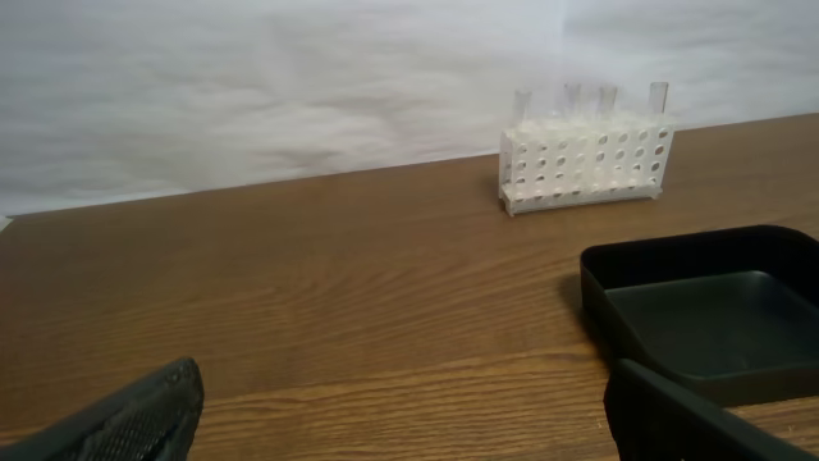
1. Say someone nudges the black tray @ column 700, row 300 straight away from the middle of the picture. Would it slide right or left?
right
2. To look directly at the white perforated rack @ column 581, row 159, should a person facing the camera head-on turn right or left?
left
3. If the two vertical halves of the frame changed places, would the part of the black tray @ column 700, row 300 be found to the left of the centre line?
yes
